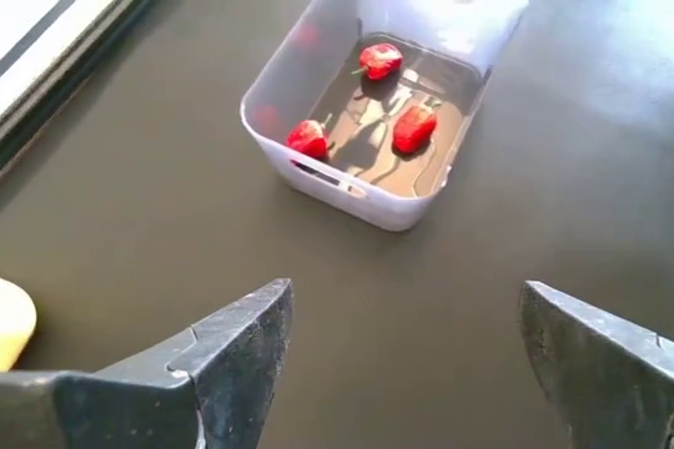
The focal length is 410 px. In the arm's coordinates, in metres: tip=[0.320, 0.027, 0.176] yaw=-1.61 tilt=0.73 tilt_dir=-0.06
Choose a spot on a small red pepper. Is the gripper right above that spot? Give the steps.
Small red pepper: at (381, 56)
Going straight down, the gripper lands at: (369, 356)
Gap right in the picture ≈ 0.013 m
Gap up in the picture ≈ 0.238 m
Picture right, in the arm's axes = (cos(yaw), sin(yaw)) = (cos(-1.61), sin(-1.61)) = (-0.039, -0.999)
Picture up, in the arm's axes = (-sin(yaw), cos(yaw)) = (0.999, -0.039)
Move = gap right × picture right + gap up × picture up = 0.013 × (-0.039, -0.999) + 0.238 × (0.999, -0.039) = (0.237, -0.022) m
Goal = tip + move = (0.320, 0.027) + (0.237, -0.022) = (0.557, 0.005) m
Length of the move = √(0.237² + (-0.022)²) = 0.238 m
Lined up (within 0.02 m)? 0.238 ≥ 0.02, so no
